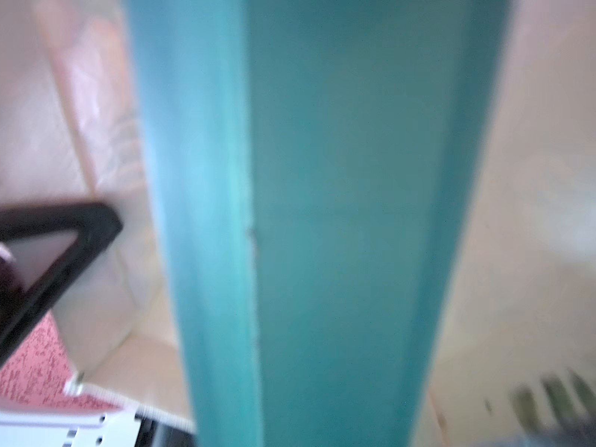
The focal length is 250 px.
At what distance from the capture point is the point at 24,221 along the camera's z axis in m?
0.090

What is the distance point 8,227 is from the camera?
0.284 ft

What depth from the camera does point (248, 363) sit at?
0.065 m

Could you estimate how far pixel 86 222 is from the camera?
0.104 metres

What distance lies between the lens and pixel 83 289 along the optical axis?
0.373 feet

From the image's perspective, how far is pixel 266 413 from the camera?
0.063 m

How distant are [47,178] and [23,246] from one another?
27 millimetres

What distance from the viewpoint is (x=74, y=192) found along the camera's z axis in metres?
0.105

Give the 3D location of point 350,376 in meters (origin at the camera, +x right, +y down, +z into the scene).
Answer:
(0.015, 0.040, 0.071)

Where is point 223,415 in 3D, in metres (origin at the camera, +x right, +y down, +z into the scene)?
(-0.021, 0.050, 0.070)

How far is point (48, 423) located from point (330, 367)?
1.273 ft

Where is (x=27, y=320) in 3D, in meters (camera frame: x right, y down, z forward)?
(-0.110, 0.037, 0.100)

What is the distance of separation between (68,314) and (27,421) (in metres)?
0.301

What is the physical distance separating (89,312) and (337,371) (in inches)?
4.56

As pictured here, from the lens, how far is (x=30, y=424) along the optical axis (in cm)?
27.1

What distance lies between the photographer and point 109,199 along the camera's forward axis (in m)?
0.111

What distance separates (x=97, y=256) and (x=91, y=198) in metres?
0.024

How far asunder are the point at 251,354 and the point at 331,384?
0.023 metres
